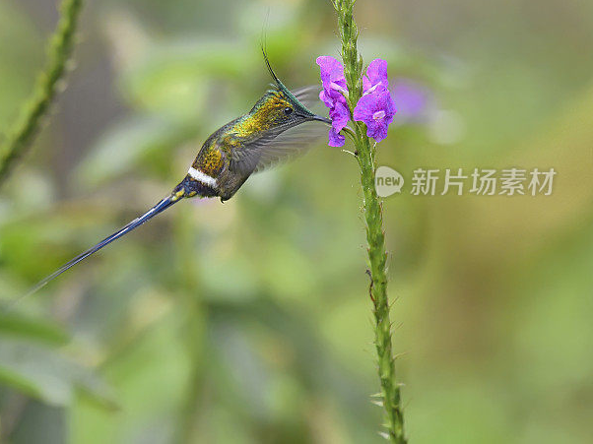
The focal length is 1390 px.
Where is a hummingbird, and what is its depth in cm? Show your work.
Pixel: (232, 155)
Opposite edges: (20, 299), (315, 95)
Apparent size = √((315 - 20)² + (299 - 95)²) = 359 px
Actual size ≈ 9.9 cm
Depth = focal length · actual size / apparent size = 1390 · 9.9 / 359 = 38.3 cm
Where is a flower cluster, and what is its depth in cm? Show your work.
Pixel: (365, 106)
Opposite edges: (319, 56), (387, 135)
Apparent size = √((387 - 319)² + (135 - 56)²) = 104 px
Actual size ≈ 2.7 cm
Depth = focal length · actual size / apparent size = 1390 · 2.7 / 104 = 36.1 cm
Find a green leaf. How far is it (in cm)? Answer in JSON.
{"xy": [30, 369], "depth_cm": 60.1}
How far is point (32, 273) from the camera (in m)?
0.817
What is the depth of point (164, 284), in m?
0.882
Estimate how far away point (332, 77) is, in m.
0.358
